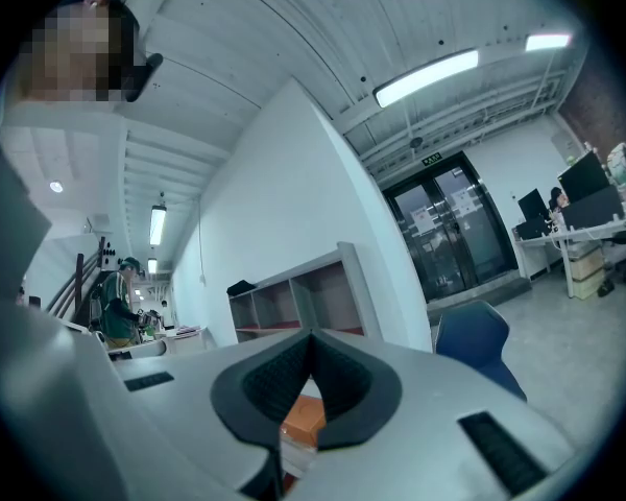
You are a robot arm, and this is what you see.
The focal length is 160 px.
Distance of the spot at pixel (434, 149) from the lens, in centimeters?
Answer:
205.9 cm
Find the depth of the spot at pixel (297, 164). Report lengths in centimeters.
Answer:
82.5 cm
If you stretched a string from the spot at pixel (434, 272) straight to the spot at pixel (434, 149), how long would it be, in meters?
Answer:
2.246 m
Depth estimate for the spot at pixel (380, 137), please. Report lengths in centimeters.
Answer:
188.9 cm
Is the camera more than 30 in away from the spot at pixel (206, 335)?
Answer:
Yes
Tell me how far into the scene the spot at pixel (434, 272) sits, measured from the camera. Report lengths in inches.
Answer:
98.9 in
